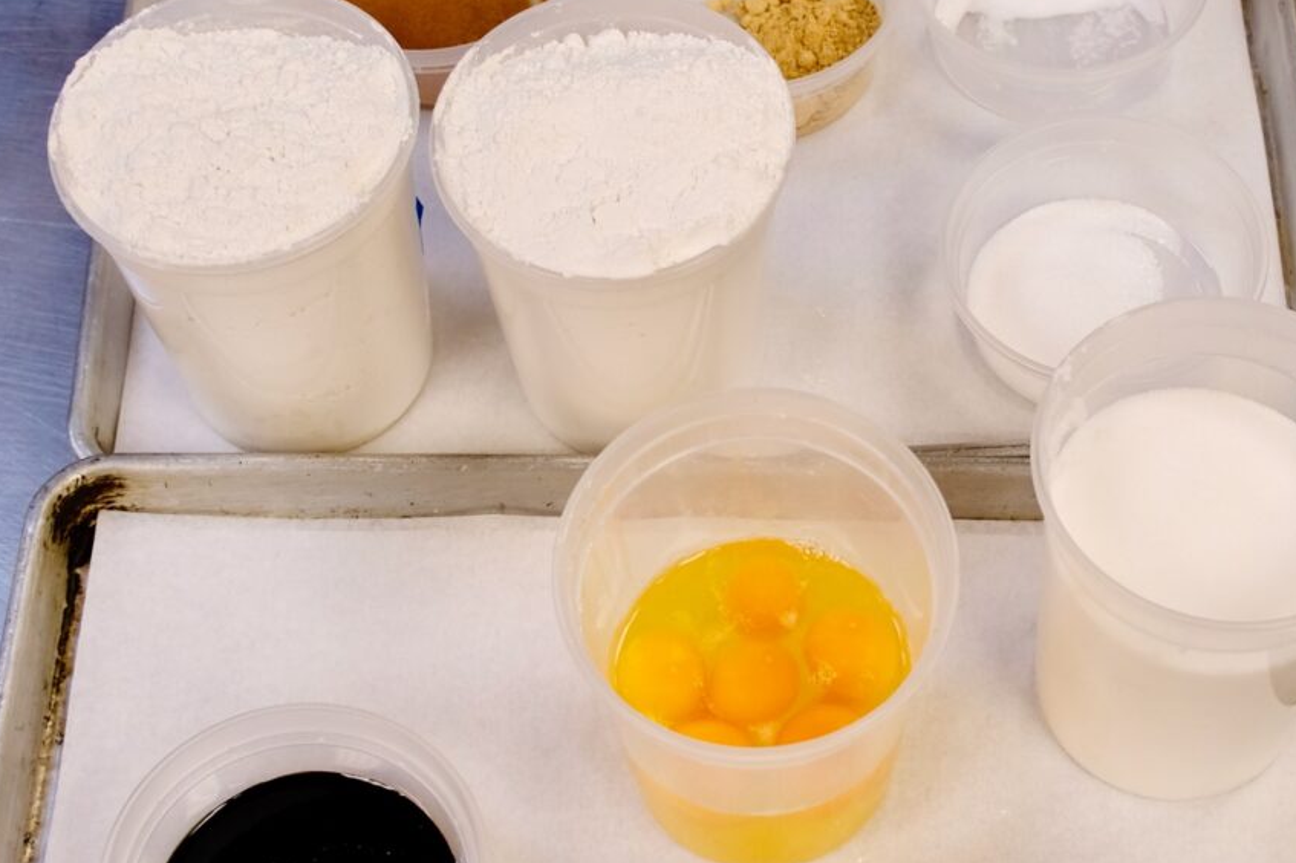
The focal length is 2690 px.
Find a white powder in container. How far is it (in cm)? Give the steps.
Location: (259, 208)
Opposite edges: (173, 2), (352, 444)
Apparent size = √((352 − 173)² + (444 − 2)²) = 477 px
True size ≈ 15.2 cm
Depth = focal length × true size ÷ apparent size = 2690 × 15.2 ÷ 477 = 85.7 cm
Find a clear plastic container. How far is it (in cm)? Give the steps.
Location: (1169, 657)
Opposite edges: (1136, 793), (1276, 309)
Apparent size = √((1276 − 1136)² + (793 − 309)²) = 504 px
True size ≈ 15.1 cm
Depth = focal length × true size ÷ apparent size = 2690 × 15.1 ÷ 504 = 80.6 cm
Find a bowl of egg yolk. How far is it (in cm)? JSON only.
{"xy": [756, 612], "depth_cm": 84.7}
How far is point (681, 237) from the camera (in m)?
0.831
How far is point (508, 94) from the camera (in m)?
0.859
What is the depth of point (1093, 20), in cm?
99.0
